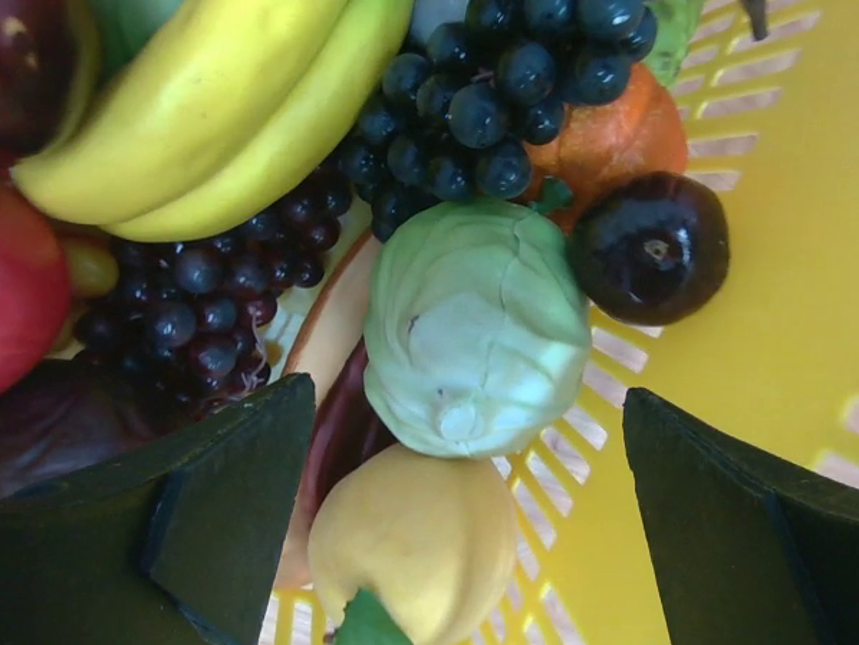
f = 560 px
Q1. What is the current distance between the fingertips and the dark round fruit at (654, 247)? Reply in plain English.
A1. That's about 7.5cm.

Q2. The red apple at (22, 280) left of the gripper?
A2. Yes.

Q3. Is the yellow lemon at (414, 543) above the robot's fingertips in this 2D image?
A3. No.

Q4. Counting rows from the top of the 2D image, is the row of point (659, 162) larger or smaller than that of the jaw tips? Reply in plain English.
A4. The row number is smaller for point (659, 162).

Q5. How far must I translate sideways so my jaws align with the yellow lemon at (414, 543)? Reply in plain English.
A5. Roughly 1.7cm to the left for the yellow lemon at (414, 543).

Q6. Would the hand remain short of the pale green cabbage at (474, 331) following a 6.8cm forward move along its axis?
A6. No.

